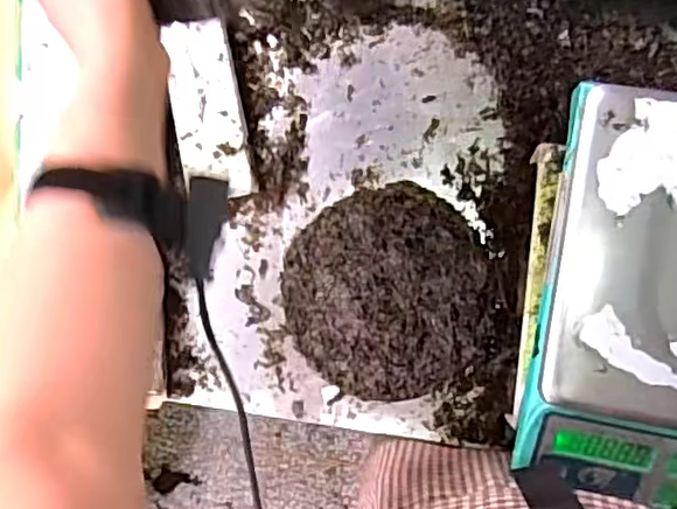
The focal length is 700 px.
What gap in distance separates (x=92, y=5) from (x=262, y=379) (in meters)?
0.412

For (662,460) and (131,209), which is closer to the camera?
(131,209)

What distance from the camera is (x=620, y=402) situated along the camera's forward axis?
1.607 feet

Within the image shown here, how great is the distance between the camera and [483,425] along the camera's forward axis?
681 mm

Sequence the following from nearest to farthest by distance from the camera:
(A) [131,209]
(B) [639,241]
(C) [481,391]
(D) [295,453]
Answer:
(A) [131,209]
(B) [639,241]
(C) [481,391]
(D) [295,453]

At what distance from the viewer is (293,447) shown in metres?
1.336

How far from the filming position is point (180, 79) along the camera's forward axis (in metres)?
0.722

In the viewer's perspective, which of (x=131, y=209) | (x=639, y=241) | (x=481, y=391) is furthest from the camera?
(x=481, y=391)

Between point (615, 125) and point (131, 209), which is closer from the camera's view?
point (131, 209)

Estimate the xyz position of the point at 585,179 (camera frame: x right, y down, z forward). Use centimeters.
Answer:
(17.7, -5.4, 50.3)

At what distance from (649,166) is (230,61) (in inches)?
16.68

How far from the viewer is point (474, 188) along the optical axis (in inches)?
27.57

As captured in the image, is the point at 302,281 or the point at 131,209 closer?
the point at 131,209

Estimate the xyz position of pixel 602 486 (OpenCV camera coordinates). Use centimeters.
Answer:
(20.5, 18.0, 54.3)

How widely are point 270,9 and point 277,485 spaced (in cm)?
91.7

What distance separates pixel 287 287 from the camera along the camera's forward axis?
27.33 inches

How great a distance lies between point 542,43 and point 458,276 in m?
0.247

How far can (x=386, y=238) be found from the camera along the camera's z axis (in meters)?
0.678

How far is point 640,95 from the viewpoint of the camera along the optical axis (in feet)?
1.643

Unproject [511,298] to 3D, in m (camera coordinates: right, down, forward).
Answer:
(0.167, 0.042, 0.677)

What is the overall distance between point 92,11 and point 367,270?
353mm

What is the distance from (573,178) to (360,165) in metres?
0.262

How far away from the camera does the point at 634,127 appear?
1.626 feet
